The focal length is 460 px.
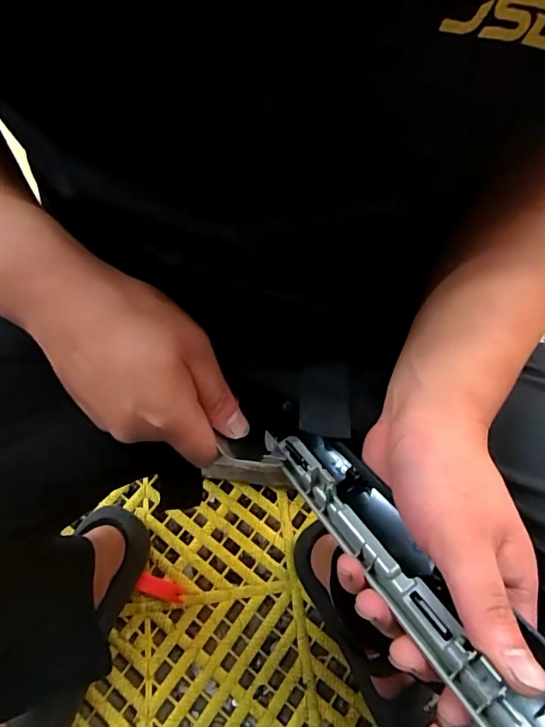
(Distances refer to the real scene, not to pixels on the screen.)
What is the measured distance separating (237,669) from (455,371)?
53.8cm

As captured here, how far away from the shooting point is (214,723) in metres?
0.57

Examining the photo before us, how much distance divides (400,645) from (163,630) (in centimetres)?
49.9

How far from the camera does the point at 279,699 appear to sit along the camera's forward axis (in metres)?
0.58

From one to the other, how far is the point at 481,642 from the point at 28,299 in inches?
10.16

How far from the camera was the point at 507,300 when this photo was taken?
260 millimetres

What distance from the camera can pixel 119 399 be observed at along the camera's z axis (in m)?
0.25

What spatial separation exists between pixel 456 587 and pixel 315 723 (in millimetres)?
503

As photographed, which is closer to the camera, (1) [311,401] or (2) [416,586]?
(2) [416,586]

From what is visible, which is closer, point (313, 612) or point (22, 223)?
point (22, 223)

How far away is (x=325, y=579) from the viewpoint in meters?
0.59

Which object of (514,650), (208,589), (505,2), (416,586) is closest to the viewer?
(505,2)

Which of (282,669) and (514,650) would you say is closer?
(514,650)

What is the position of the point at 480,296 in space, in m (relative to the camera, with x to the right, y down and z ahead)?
(0.118, -0.038, 0.263)

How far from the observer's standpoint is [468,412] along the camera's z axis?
0.807 ft

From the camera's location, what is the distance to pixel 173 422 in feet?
0.81

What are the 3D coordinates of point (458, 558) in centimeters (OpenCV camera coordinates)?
(8.2, 8.5, 20.4)

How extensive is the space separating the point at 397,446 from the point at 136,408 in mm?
139

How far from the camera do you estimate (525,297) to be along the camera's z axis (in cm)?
26.2

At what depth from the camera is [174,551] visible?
0.66 meters

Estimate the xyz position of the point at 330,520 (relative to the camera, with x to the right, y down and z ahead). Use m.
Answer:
(0.033, 0.089, 0.263)

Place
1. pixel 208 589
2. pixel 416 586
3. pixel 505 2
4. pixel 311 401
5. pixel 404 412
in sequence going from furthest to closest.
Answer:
pixel 208 589 > pixel 311 401 > pixel 404 412 > pixel 416 586 > pixel 505 2

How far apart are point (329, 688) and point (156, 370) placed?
0.56 meters
